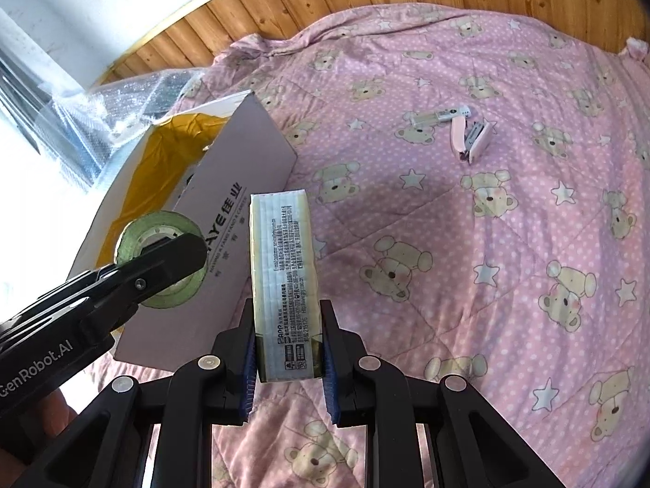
**gripper aperture needed for the yellow tissue pack at pixel (284, 279)?**
2.3 cm.

**Say the depth of the yellow tissue pack at pixel (284, 279).**
10.3 cm.

